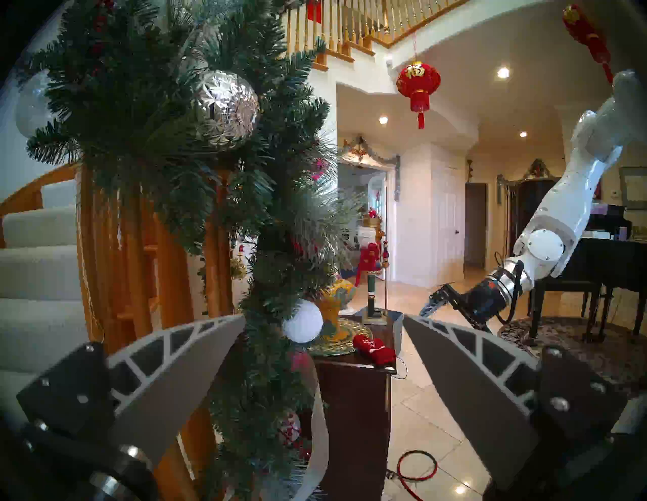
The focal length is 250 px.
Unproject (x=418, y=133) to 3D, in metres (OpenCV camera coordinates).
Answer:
(1.373, -1.691, 3.368)

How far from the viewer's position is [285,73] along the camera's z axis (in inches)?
12.07

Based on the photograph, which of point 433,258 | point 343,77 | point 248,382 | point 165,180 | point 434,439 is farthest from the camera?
point 433,258

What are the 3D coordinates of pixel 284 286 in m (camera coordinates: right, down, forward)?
(-0.052, 0.049, 0.336)

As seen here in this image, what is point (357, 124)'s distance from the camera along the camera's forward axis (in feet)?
10.433

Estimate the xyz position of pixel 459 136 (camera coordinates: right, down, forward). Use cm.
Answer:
(196.0, -165.5, 328.4)

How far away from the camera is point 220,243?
316mm

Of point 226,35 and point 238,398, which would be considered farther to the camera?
point 238,398

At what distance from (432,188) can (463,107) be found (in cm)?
120.6

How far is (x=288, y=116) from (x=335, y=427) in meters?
0.695

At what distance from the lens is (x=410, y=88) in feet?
6.696

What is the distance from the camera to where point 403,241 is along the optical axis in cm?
408.1

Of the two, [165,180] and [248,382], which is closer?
[165,180]

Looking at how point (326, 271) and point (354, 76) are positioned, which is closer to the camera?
point (326, 271)

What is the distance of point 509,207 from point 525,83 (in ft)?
9.062

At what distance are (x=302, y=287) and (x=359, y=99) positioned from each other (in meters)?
2.780

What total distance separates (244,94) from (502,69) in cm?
323.3

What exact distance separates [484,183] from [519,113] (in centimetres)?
185.2

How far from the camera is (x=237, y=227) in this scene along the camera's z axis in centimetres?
29.0

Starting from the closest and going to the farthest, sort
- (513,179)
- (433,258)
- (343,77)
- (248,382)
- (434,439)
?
(248,382)
(434,439)
(343,77)
(433,258)
(513,179)

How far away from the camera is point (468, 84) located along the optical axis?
246.9 cm

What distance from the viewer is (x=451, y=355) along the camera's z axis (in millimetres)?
77

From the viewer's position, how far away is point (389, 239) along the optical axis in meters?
4.263
